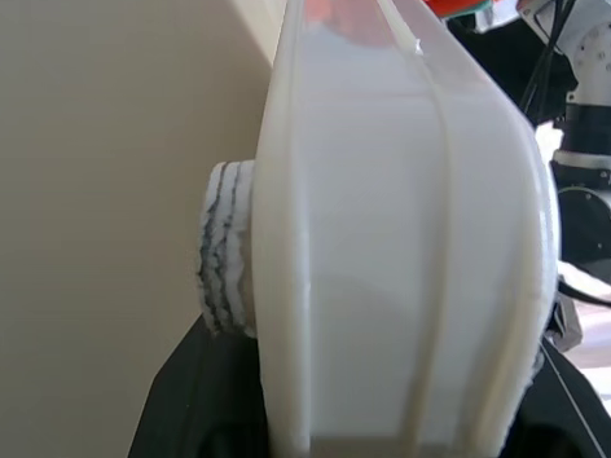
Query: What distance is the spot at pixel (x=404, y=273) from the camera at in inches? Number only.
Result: 2.2
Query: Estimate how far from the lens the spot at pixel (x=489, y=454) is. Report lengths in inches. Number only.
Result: 2.3
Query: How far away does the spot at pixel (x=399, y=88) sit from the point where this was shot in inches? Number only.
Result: 2.6
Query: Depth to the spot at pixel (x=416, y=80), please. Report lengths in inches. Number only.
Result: 2.6
